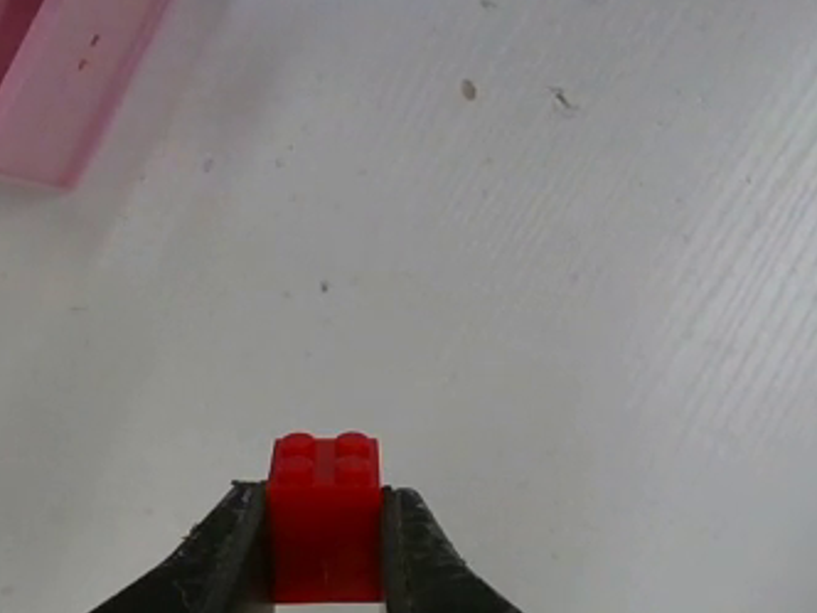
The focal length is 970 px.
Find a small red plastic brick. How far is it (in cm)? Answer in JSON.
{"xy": [323, 486], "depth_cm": 13.2}
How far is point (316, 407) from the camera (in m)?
0.29
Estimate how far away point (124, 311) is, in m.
0.29
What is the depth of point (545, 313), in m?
0.29
